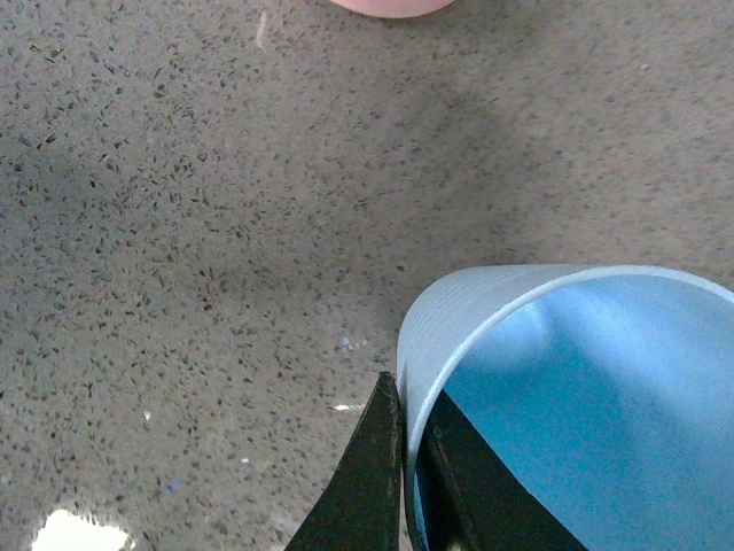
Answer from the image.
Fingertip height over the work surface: 2.8 inches
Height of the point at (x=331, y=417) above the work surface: 0.0 inches
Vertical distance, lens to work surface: 6.6 inches
